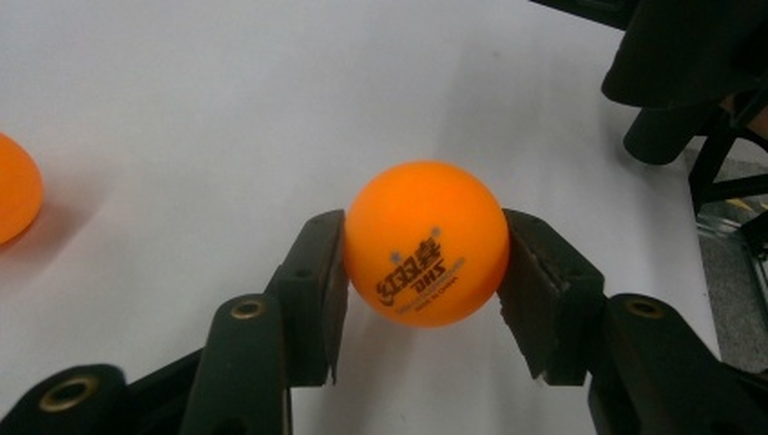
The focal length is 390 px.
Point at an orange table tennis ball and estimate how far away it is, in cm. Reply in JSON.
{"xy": [424, 225], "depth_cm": 6.9}
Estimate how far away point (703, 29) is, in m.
0.060
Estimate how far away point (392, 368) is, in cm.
12.4
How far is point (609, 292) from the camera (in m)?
0.155
